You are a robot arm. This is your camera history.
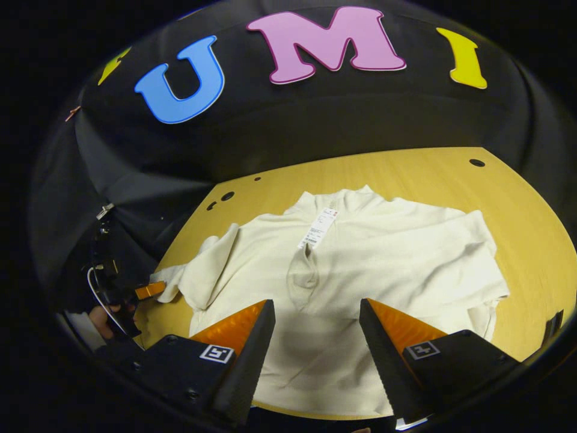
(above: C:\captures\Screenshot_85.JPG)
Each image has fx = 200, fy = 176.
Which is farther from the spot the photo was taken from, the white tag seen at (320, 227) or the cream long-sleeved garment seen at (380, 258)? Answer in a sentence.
The white tag is more distant.
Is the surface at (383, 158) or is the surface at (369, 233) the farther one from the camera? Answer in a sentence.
The surface at (383, 158) lies farther out.
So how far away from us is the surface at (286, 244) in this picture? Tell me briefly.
Maybe 14.6 in.
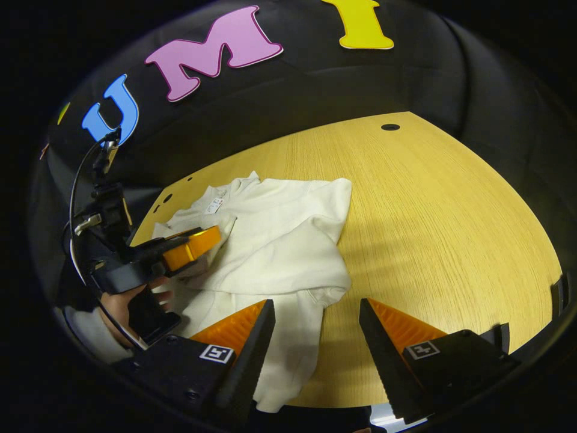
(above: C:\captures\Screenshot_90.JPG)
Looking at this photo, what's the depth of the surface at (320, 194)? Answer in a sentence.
The surface at (320, 194) sits about 12.4 in away.
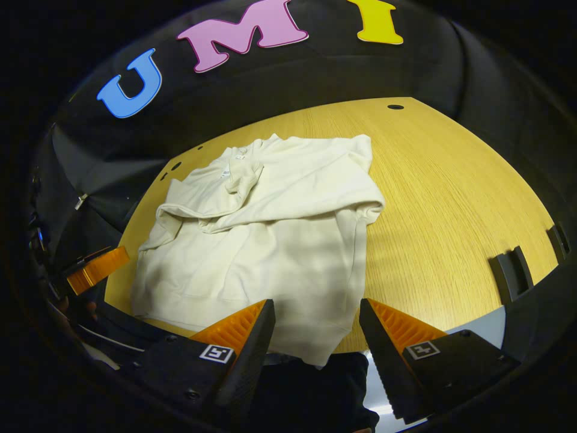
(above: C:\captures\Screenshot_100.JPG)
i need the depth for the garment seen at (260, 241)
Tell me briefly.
Close to 10.5 in.
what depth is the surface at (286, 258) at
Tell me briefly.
About 9.3 in from the camera.
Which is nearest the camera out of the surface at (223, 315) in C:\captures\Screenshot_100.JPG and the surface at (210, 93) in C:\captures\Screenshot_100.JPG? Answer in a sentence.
Pretty sure it's the surface at (223, 315) in C:\captures\Screenshot_100.JPG.
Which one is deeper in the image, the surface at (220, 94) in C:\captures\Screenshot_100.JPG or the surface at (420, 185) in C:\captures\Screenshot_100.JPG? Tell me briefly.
Probably the surface at (220, 94) in C:\captures\Screenshot_100.JPG.
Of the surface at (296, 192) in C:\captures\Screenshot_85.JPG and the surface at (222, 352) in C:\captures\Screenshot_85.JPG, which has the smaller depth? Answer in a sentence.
I'd say the surface at (222, 352) in C:\captures\Screenshot_85.JPG.
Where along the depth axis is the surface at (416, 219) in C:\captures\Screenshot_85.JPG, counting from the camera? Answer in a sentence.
I'd estimate 12.0 in.
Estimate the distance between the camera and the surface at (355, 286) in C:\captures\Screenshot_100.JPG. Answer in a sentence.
The camera is 7.5 in from the surface at (355, 286) in C:\captures\Screenshot_100.JPG.
